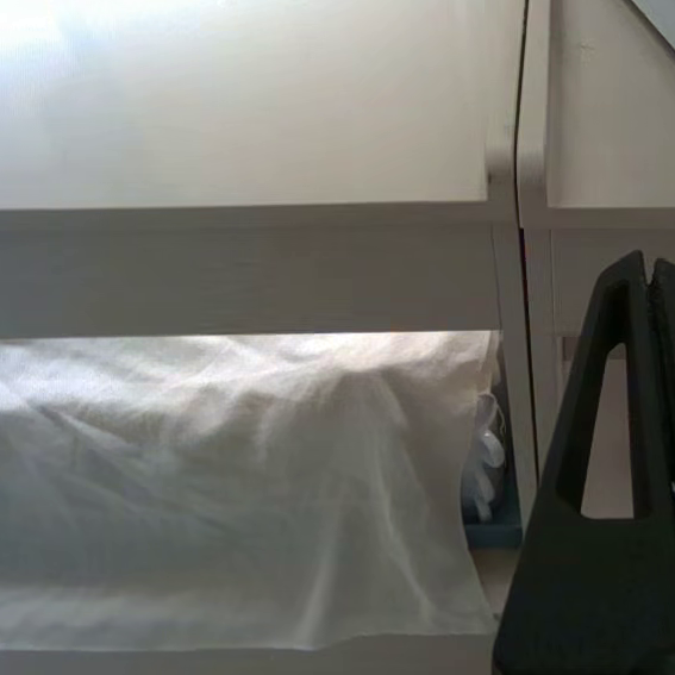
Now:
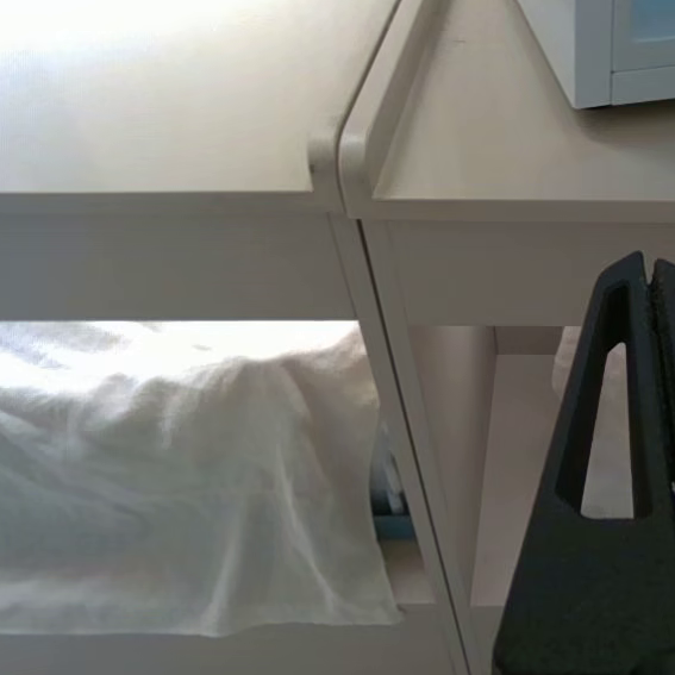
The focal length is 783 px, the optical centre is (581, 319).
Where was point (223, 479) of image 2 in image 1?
[318, 490]
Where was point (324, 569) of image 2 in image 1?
[420, 579]
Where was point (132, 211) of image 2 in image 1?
[298, 223]
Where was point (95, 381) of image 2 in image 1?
[187, 394]
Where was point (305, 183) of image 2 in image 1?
[480, 193]
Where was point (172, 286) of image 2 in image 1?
[323, 298]
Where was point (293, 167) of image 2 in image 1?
[465, 177]
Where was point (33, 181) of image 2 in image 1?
[196, 194]
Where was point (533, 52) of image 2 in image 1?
[662, 57]
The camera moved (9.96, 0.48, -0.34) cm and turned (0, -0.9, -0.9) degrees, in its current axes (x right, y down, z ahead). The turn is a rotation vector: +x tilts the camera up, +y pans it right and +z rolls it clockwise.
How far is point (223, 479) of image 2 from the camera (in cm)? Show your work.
In image 1: (318, 490)
Lens distortion: small
Without the rotation = (318, 490) rotated by (0, 0.9, 0.9) degrees = (329, 485)
Parallax in x = 329 − 223 = 106 px
Pixels from centre = 329 − 581 = -252 px
Depth = (focal length × move right − pixels from centre × move ahead) / parallax = (783 × 9.96 − (-252) × (-0.34)) / 106 = (7798.68 − 85.68) / 106 = 7713 / 106 = 72.8 cm
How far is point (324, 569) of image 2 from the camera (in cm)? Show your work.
In image 1: (420, 579)
Lens distortion: small
Without the rotation = (420, 579) rotated by (0, 0.9, 0.9) degrees = (429, 576)
Parallax in x = 429 − 324 = 105 px
Pixels from centre = 429 − 581 = -152 px
Depth = (focal length × move right − pixels from centre × move ahead) / parallax = (783 × 9.96 − (-152) × (-0.34)) / 105 = (7798.68 − 51.68) / 105 = 7747 / 105 = 73.8 cm
